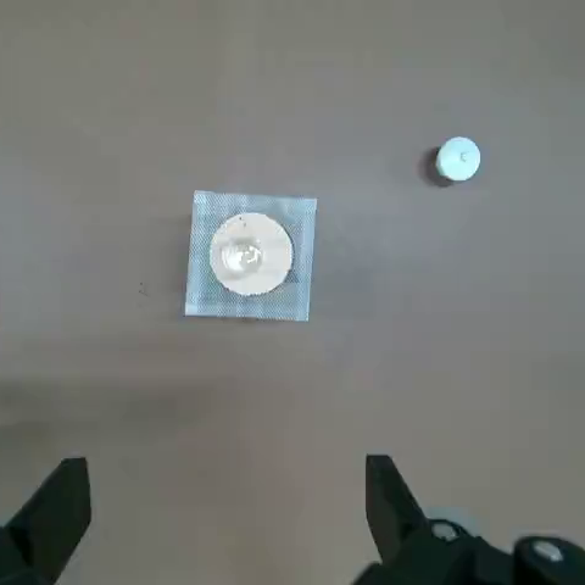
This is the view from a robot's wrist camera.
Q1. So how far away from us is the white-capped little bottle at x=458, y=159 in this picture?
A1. 0.563 m.

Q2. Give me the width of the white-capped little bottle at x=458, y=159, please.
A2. 0.054 m.

